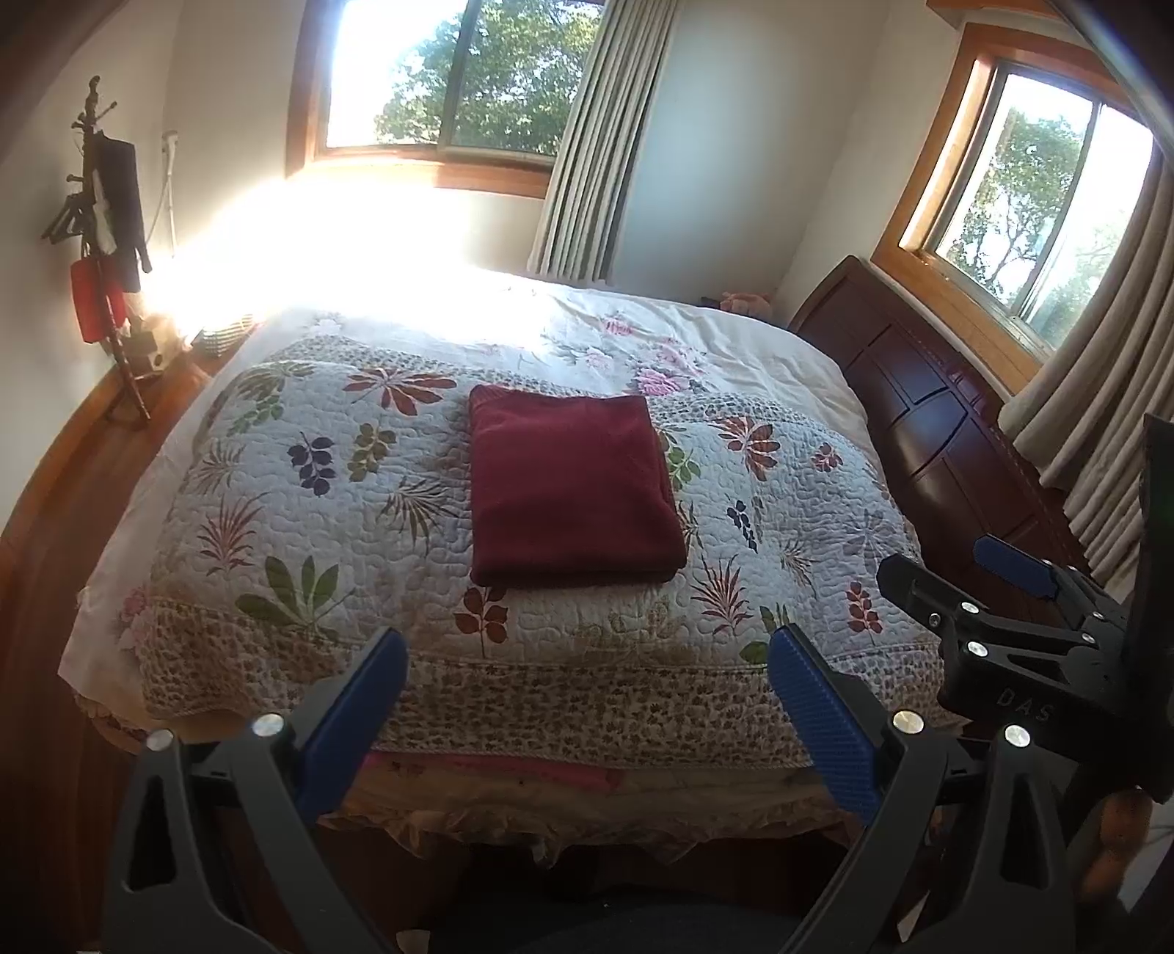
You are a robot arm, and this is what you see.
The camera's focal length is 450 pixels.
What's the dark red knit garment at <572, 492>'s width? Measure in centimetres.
24 cm.
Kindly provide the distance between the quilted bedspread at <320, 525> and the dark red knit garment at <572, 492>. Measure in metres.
0.30 m.
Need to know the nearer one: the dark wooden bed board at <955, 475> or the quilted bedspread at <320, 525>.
The quilted bedspread.
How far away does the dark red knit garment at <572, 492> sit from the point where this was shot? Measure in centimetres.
50 cm.
